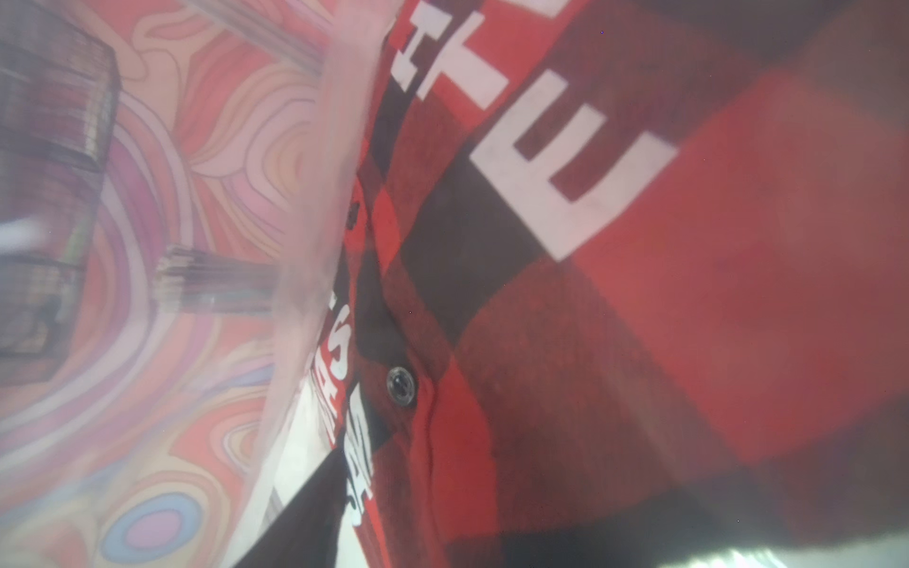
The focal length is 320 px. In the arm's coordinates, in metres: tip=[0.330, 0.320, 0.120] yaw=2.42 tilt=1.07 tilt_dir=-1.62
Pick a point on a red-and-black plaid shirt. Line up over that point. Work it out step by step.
Red-and-black plaid shirt: at (547, 182)
Going straight down, the gripper lands at: (442, 465)
Gap right in the image ~ 0.044 m
Gap up in the image ~ 0.067 m
Image right, in the arm's axes = (cos(yaw), sin(yaw)) = (cos(2.42), sin(2.42)) = (-0.751, 0.661)
Image up, in the arm's axes = (-sin(yaw), cos(yaw)) = (-0.661, -0.751)
Move = gap right * image right + gap up * image up = 0.044 * (-0.751, 0.661) + 0.067 * (-0.661, -0.751) = (-0.077, -0.021) m
Goal = tip + move = (0.330, 0.320) + (-0.077, -0.021) = (0.253, 0.299) m
Length of the move = sqrt((-0.077)**2 + (-0.021)**2) = 0.080 m
Already lined up (within 0.02 m)? 0.080 >= 0.02, so no
